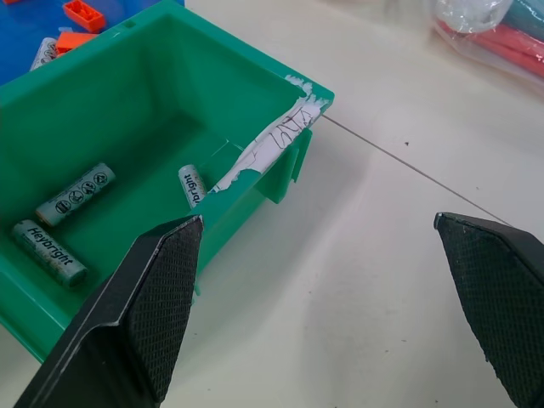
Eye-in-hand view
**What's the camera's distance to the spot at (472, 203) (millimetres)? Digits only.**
272

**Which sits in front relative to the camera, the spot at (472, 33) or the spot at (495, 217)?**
spot at (495, 217)

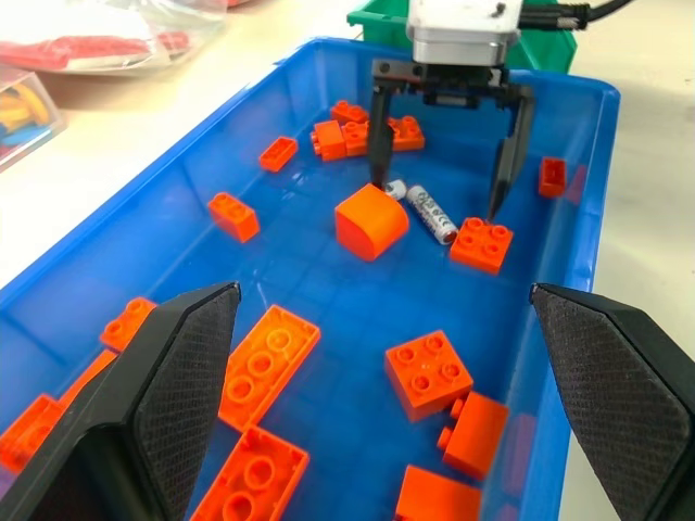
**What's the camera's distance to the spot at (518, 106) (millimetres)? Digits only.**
247

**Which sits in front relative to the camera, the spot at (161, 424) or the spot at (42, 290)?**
spot at (161, 424)

